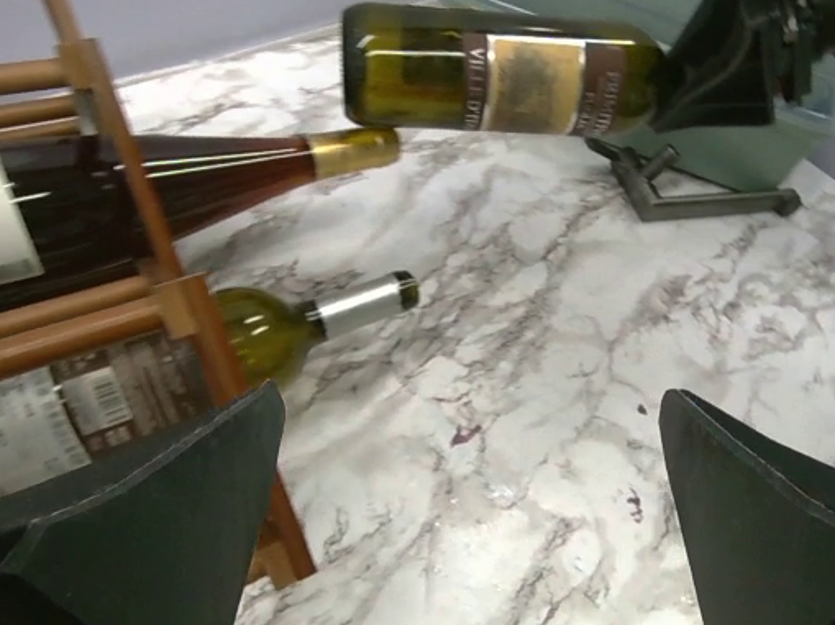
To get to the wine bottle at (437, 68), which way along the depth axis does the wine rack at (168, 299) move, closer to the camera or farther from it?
farther

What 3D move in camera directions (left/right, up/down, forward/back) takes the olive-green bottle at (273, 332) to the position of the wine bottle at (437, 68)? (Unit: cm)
right: 9.8 / up: 15.6 / back: 0.4

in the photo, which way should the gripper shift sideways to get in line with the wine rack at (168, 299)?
left

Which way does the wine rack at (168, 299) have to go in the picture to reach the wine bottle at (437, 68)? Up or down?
up

